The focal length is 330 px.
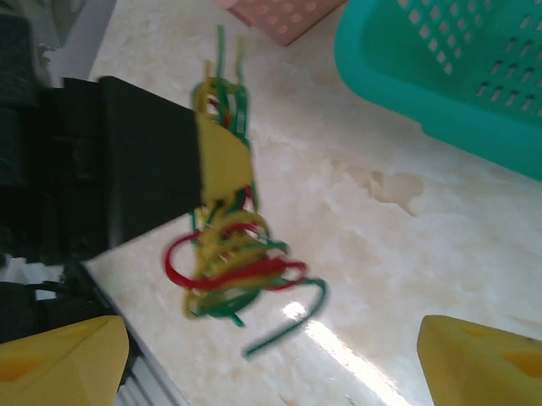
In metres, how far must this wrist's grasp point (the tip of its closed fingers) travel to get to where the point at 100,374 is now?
0.04

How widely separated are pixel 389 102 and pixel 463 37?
10.8 cm

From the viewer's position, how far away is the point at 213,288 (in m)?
0.12

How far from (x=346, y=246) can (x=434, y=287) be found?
6.6 cm

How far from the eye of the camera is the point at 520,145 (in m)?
0.12

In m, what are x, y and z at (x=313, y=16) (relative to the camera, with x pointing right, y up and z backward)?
(0.036, 0.163, -0.283)

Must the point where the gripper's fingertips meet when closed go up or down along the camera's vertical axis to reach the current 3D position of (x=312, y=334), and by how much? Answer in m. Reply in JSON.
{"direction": "down", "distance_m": 0.066}

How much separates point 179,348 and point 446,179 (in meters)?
0.30

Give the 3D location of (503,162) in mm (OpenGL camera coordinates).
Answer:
(85, 16, -120)

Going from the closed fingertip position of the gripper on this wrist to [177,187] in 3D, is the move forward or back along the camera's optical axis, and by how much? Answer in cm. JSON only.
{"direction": "forward", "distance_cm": 2.8}

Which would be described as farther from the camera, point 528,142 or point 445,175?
point 445,175

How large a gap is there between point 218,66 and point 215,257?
0.886ft

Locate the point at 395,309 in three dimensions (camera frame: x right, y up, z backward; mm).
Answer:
(87, -72, -231)

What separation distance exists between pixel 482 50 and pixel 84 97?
233 mm

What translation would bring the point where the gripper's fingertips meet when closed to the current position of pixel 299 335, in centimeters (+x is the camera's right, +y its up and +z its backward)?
(2.2, -7.0, -17.7)

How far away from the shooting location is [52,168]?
0.11m

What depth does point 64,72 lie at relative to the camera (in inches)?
21.87

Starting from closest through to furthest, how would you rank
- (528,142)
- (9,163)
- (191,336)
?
(9,163)
(528,142)
(191,336)

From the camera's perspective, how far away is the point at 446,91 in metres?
0.22

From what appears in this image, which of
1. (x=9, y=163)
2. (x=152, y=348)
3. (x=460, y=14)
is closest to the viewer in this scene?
(x=9, y=163)

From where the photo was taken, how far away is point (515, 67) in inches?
8.14

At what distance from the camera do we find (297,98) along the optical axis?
297 millimetres

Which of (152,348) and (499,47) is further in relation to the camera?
(152,348)

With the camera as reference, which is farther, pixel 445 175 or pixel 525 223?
pixel 445 175

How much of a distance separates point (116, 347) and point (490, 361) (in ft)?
0.29

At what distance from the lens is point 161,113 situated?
4.72 inches

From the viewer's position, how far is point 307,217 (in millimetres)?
278
